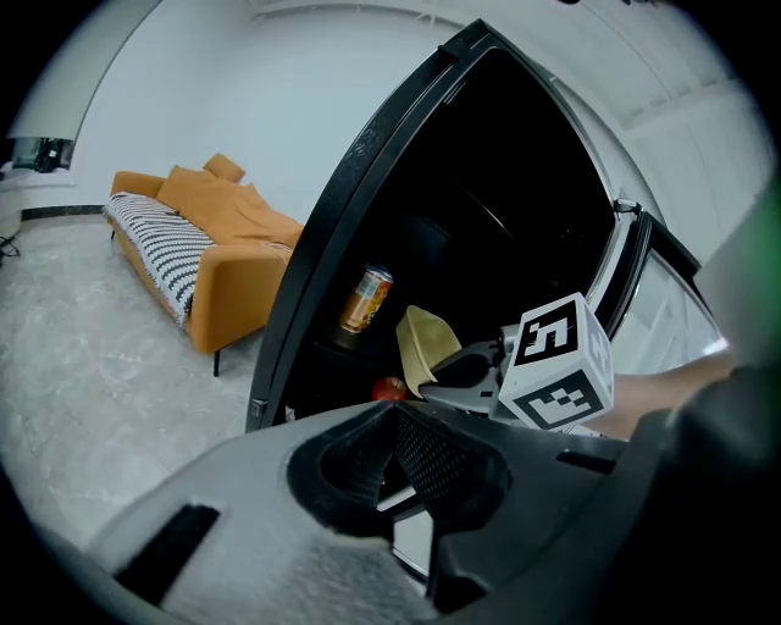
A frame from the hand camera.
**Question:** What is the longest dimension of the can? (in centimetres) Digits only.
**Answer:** 11.8

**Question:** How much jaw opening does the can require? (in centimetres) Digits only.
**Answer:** 4.9

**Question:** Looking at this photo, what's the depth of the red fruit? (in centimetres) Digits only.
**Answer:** 35.3

